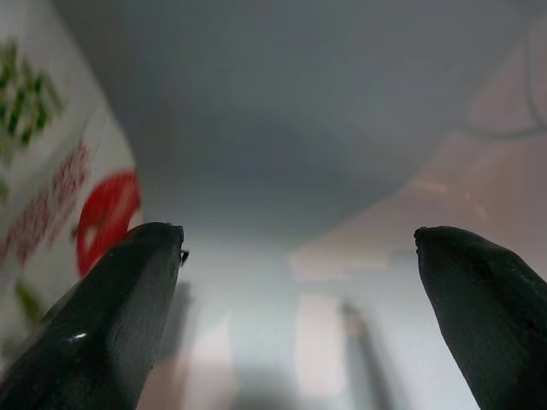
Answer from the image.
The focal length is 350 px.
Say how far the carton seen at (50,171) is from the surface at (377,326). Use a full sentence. The real-world distance between the carton seen at (50,171) and the surface at (377,326) is approximately 14.3 cm.
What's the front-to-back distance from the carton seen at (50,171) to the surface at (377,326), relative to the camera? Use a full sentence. The surface at (377,326) is farther from the camera than the carton seen at (50,171) by 7.2 cm.
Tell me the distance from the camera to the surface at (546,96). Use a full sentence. The distance between the lens and the surface at (546,96) is 21.2 cm.
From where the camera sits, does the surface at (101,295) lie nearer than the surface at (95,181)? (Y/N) Y
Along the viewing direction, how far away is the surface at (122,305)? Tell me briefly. The camera depth at the surface at (122,305) is 6.2 cm.
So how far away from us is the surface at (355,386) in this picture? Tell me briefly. The depth of the surface at (355,386) is 13.6 cm.
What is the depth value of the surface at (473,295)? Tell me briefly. The camera depth at the surface at (473,295) is 7.3 cm.
